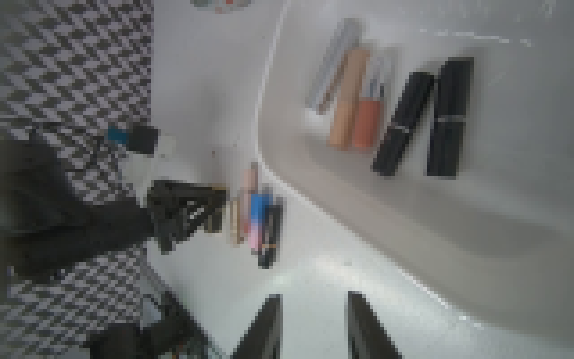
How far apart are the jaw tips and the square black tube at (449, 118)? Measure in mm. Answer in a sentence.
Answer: The straight-line distance between the gripper tips and the square black tube at (449, 118) is 141 millimetres.
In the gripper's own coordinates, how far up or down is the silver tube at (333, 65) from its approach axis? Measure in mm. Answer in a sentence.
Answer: Viewed through the wrist-mounted camera, the silver tube at (333, 65) is displaced vertically from the gripper's boresight by 100 millimetres up.
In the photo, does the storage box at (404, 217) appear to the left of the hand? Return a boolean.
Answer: false
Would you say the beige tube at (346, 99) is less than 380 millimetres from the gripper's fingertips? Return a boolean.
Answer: true
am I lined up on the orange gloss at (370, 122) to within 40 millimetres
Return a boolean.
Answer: false
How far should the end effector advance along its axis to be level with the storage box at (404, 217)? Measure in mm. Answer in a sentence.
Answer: Looking down the gripper's axis, the fingertips are behind the storage box at (404, 217) by 83 millimetres.
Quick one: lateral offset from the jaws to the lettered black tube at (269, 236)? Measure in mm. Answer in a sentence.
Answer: To be in line with the lettered black tube at (269, 236), the fingertips should slide 46 millimetres to the left.
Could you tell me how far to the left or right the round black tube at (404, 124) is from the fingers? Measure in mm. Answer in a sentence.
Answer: The lateral offset of the round black tube at (404, 124) from the gripper fingertips is 74 millimetres to the right.
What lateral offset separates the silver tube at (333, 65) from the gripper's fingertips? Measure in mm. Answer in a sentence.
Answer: With respect to the gripper tips, the lateral displacement of the silver tube at (333, 65) is 25 millimetres to the right.
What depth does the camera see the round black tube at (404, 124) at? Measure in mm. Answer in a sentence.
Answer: The range from the camera to the round black tube at (404, 124) is 155 millimetres.
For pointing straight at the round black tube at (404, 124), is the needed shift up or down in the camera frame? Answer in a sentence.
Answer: In the gripper's camera frame, the direction toward the round black tube at (404, 124) is up.
